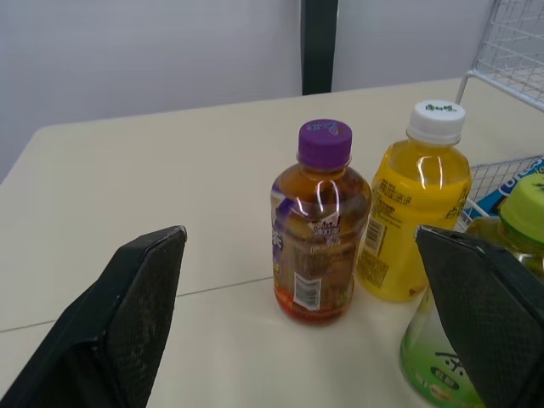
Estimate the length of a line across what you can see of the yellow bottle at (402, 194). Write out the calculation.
Physical size ≈ 5.7 cm
Edge pixels: (373, 181), (456, 218)
Size in the image = √((456 - 373)² + (218 - 181)²) = 91 px
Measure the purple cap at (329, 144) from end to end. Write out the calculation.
Physical size ≈ 2.8 cm
Edge pixels: (298, 141), (350, 146)
Size in the image = √((350 - 298)² + (146 - 141)²) = 52 px
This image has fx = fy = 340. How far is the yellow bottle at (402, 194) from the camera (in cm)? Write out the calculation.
Depth = focal length × physical size / size in the image = 340 × 5.7 / 91 = 21.3 cm
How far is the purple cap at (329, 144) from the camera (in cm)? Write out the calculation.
Depth = focal length × physical size / size in the image = 340 × 2.8 / 52 = 18.3 cm
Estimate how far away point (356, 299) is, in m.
0.284
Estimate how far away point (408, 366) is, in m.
0.222
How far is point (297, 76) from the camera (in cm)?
74.5
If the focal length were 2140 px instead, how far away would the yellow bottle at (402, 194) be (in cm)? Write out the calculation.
Depth = focal length × physical size / size in the image = 2140 × 5.7 / 91 = 134.0 cm
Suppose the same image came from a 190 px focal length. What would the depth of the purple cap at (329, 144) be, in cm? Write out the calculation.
Depth = focal length × physical size / size in the image = 190 × 2.8 / 52 = 10.2 cm
